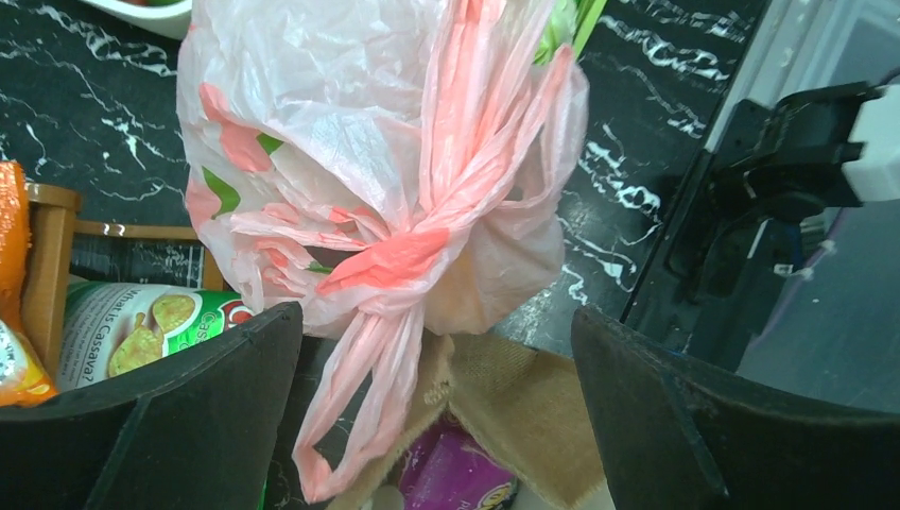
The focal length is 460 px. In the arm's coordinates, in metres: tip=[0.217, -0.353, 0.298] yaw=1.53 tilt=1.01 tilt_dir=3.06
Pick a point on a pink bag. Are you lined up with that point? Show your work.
Pink bag: at (382, 130)
Where the gripper would land if lowered straight down: (429, 315)
Gap right in the image ≈ -0.020 m
Gap up in the image ≈ 0.074 m
Image right, in the arm's axes = (cos(yaw), sin(yaw)) = (cos(1.53), sin(1.53)) = (0.041, 0.999)
Image up, in the arm's axes = (-sin(yaw), cos(yaw)) = (-0.999, 0.041)
Move = gap right × image right + gap up × image up = -0.020 × (0.041, 0.999) + 0.074 × (-0.999, 0.041) = (-0.075, -0.017) m
New position = tip + move = (0.217, -0.353) + (-0.075, -0.017) = (0.142, -0.370) m
Length of the move = √((-0.075)² + (-0.017)²) = 0.077 m
Lined up (within 0.02 m)? 0.077 ≥ 0.02, so no
